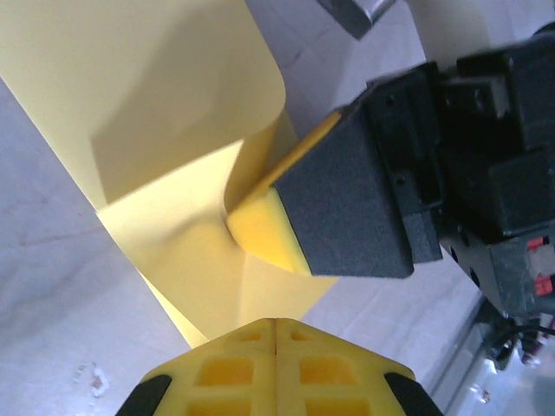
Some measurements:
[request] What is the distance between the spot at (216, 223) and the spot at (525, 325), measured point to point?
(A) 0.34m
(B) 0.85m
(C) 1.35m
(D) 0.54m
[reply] (A) 0.34m
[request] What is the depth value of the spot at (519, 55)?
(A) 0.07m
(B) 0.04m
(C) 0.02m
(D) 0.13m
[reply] (A) 0.07m
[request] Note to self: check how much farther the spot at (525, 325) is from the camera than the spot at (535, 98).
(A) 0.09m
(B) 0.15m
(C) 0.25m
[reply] (C) 0.25m
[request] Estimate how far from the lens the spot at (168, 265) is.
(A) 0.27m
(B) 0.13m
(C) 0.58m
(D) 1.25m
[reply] (B) 0.13m
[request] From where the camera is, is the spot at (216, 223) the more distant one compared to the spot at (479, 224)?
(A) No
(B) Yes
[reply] (B) Yes
